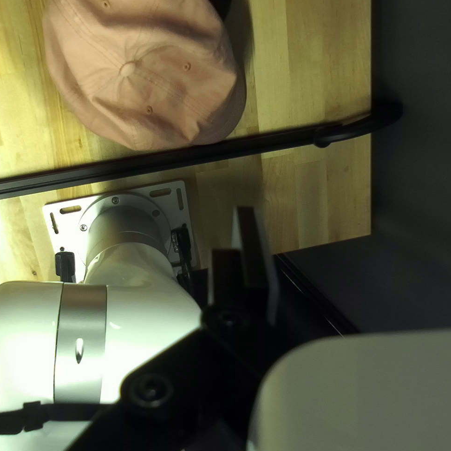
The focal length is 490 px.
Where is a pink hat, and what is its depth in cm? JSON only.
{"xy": [138, 53], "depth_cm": 44.2}
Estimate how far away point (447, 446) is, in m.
0.06
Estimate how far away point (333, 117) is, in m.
0.67
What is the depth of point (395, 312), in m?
0.75
